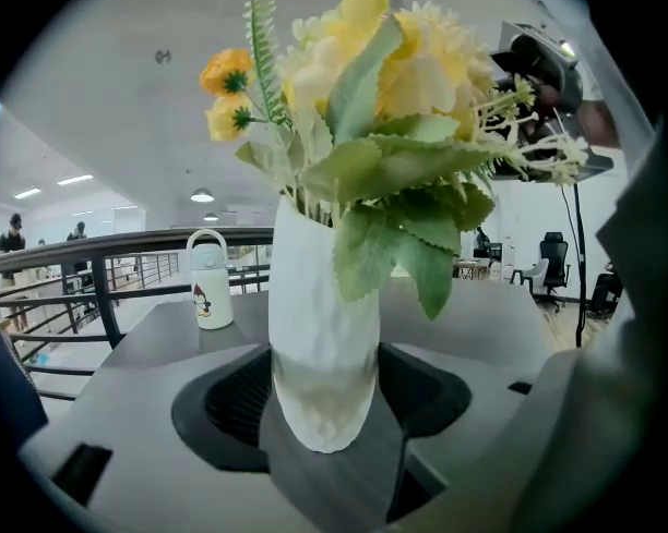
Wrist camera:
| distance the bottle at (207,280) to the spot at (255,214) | 630cm |
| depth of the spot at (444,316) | 33cm |
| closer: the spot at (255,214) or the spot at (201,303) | the spot at (201,303) |
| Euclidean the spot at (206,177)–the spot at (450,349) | 564cm |
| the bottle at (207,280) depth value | 28cm |
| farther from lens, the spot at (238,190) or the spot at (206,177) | the spot at (238,190) |
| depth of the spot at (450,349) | 22cm |
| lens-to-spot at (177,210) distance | 434cm |
